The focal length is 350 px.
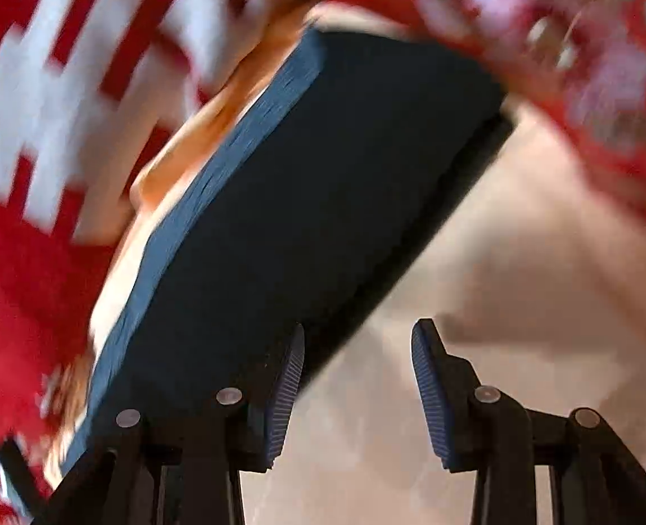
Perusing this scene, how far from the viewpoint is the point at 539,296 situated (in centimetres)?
11.5

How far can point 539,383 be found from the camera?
11.0cm

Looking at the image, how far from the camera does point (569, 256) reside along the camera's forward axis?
108mm

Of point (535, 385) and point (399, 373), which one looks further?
point (399, 373)

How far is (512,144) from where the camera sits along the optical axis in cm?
12.0

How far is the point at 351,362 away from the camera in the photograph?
0.160 metres

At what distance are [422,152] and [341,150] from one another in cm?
3.6

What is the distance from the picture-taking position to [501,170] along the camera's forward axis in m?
0.127

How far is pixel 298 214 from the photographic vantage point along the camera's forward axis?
0.152 meters

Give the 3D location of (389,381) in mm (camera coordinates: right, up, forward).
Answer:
(29, -54, 147)

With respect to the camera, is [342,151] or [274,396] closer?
[274,396]

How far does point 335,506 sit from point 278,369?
11.6cm

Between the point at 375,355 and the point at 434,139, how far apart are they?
0.325ft

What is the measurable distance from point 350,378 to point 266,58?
0.722ft

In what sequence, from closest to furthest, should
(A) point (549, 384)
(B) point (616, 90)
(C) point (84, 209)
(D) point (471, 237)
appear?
1. (B) point (616, 90)
2. (A) point (549, 384)
3. (D) point (471, 237)
4. (C) point (84, 209)

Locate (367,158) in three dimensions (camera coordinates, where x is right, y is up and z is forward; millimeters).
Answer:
(19, 45, 144)

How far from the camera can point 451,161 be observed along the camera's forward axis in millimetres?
136

